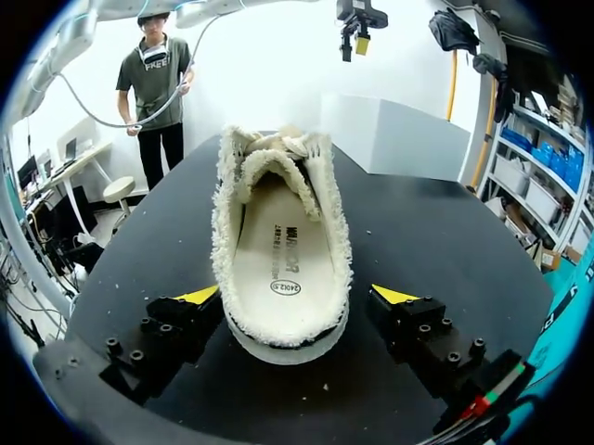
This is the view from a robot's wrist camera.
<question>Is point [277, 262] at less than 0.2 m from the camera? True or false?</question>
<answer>true</answer>
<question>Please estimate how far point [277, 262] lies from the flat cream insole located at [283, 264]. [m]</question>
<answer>0.004</answer>
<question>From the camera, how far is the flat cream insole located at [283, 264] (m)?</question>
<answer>0.124</answer>
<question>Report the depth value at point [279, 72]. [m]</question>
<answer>1.075</answer>
